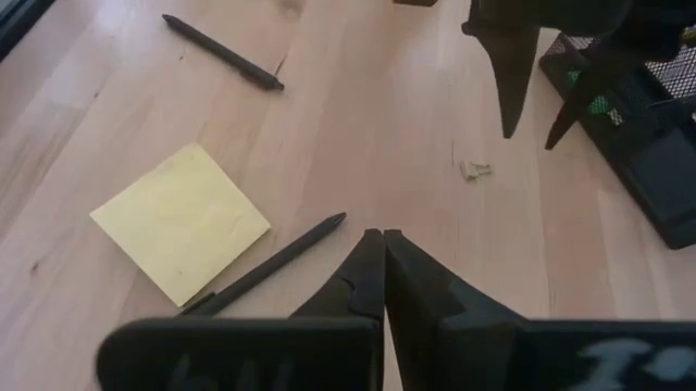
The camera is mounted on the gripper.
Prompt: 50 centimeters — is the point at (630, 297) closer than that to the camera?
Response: yes

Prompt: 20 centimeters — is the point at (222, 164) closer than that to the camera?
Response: no

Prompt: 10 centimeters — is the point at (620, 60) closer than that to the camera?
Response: no

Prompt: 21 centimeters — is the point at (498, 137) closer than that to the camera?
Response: no

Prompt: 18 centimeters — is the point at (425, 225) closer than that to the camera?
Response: no

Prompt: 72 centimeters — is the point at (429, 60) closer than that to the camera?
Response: yes

